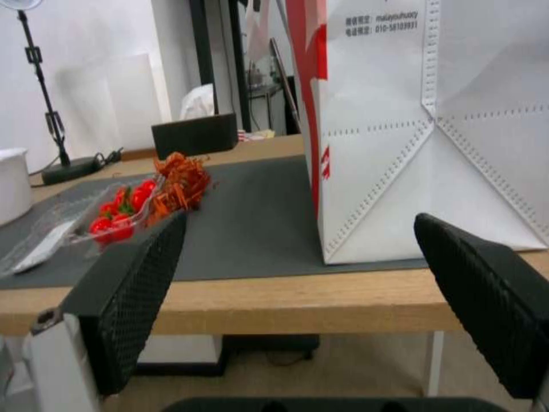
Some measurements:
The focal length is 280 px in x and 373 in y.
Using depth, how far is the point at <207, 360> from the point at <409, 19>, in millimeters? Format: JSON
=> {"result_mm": 1135}
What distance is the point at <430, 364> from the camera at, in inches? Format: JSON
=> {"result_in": 38.6}
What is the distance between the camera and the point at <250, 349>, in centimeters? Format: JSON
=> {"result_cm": 121.0}
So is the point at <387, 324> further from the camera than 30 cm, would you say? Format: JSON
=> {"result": false}
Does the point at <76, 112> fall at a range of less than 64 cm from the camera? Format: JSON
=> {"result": false}
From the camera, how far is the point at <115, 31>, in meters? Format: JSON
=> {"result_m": 0.844}
